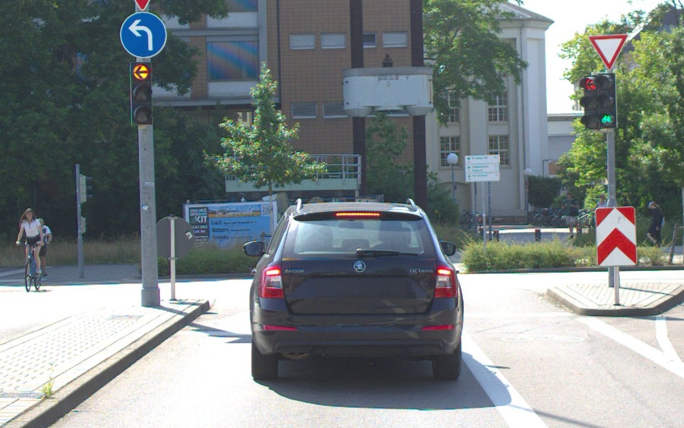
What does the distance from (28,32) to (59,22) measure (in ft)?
4.10

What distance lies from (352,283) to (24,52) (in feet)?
156

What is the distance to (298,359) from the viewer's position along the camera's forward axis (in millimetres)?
13533

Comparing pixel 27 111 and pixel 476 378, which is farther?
pixel 27 111

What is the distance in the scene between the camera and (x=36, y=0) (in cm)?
5795

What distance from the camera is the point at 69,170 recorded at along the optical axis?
60878 millimetres

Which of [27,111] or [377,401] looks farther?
[27,111]

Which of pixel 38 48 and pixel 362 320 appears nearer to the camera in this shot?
pixel 362 320

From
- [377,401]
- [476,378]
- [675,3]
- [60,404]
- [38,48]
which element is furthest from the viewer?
[675,3]

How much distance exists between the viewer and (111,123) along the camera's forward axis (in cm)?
6034

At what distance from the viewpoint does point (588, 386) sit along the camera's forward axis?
1341 cm

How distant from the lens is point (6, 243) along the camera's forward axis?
202 feet

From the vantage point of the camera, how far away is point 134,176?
6133cm

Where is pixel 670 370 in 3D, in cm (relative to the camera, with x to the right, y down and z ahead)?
(291, 138, 1460)

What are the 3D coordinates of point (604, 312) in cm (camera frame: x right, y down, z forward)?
(334, 124, 2102)

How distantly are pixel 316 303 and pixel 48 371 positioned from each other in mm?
2235

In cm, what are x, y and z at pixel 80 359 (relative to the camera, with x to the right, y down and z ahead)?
(-225, 124, 1426)

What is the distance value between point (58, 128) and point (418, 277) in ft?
156

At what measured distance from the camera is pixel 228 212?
59.3 metres

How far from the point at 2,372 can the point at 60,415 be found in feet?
7.87

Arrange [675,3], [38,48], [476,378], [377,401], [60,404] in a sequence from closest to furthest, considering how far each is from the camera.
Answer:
[60,404], [377,401], [476,378], [38,48], [675,3]

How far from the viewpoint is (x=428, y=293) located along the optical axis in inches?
503

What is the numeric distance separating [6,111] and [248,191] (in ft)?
29.7
